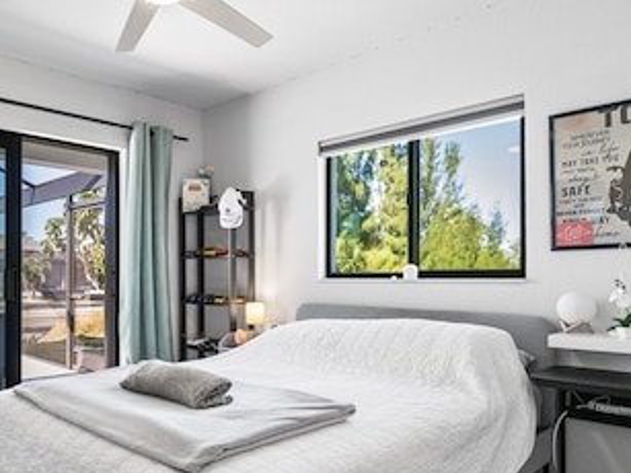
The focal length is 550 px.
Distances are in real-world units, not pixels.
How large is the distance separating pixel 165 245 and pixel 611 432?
3.21m

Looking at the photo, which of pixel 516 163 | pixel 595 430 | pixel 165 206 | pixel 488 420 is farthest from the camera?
pixel 165 206

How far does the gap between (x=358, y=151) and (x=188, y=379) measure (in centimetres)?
242

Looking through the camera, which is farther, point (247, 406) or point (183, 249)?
point (183, 249)

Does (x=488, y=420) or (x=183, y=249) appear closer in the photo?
(x=488, y=420)

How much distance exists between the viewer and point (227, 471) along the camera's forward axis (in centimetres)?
134

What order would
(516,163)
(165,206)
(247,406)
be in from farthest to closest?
(165,206)
(516,163)
(247,406)

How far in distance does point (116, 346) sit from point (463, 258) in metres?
2.82

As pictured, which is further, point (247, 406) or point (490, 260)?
point (490, 260)

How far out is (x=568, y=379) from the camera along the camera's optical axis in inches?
98.4

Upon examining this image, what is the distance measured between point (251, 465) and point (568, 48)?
8.79 feet

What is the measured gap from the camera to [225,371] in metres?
2.82

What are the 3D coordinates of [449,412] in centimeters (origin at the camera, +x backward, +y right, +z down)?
(-208, 48, 66)

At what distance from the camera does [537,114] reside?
3135 mm

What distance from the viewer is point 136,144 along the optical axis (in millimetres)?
4252

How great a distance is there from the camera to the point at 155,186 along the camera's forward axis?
14.3 ft

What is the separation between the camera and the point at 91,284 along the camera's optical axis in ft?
16.3

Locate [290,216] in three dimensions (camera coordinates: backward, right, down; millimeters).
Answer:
(-4232, -215, -136)

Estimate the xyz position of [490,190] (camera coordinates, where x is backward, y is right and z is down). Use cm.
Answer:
(-348, 101, -26)

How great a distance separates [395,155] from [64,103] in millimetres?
2432

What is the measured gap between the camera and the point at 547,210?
10.1ft

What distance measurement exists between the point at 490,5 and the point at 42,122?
3.00 metres

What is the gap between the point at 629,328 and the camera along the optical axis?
8.62ft
